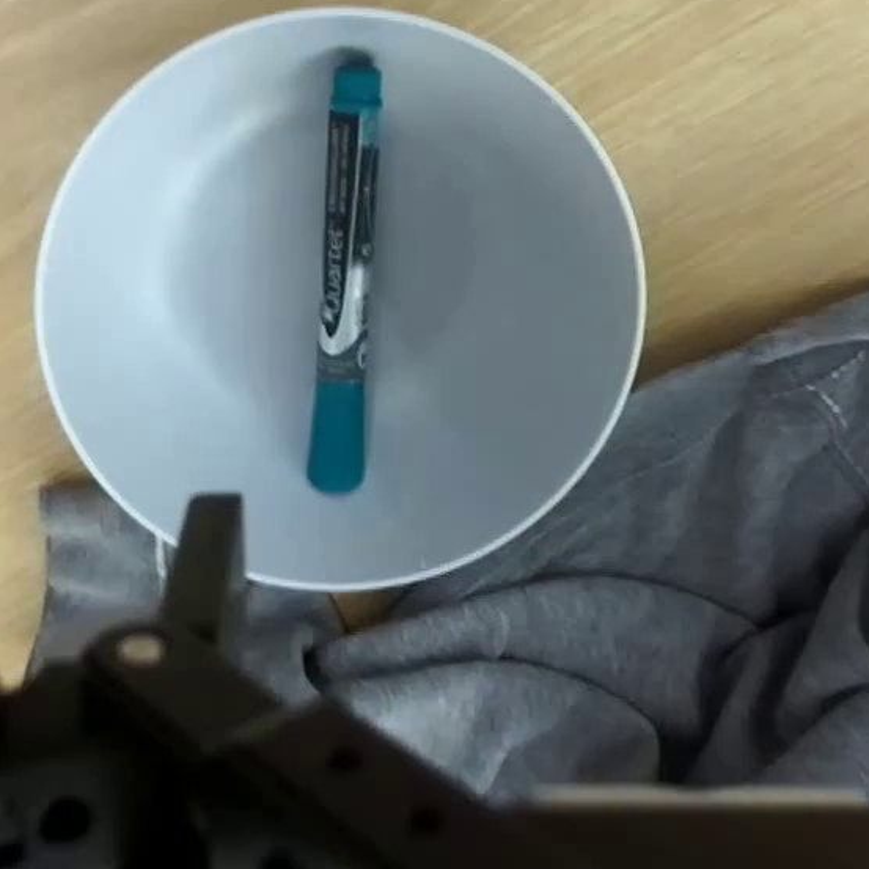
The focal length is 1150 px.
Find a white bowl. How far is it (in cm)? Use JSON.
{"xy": [520, 293], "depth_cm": 36.7}
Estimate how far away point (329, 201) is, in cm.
35.3
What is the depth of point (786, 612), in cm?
42.8
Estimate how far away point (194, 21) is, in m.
0.35
